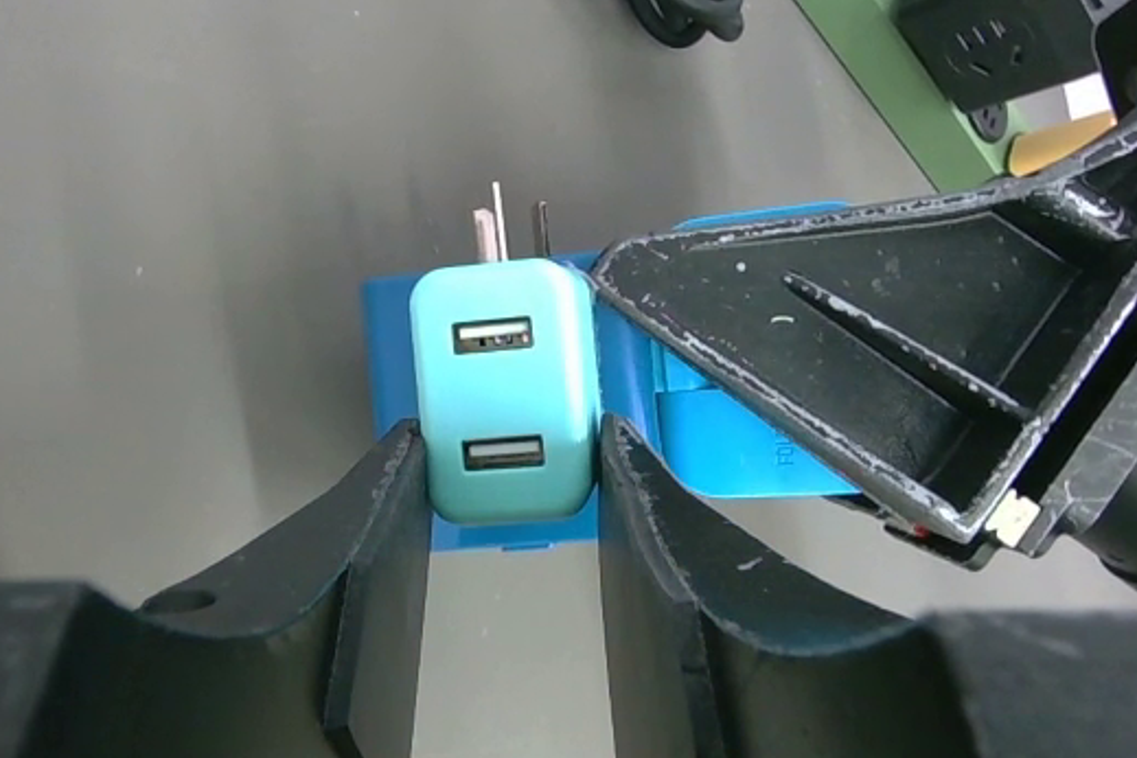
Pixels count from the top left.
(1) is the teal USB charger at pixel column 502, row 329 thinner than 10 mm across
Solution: No.
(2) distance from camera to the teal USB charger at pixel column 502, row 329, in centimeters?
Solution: 12.7 cm.
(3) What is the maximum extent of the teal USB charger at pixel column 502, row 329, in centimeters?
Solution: 3.9 cm.
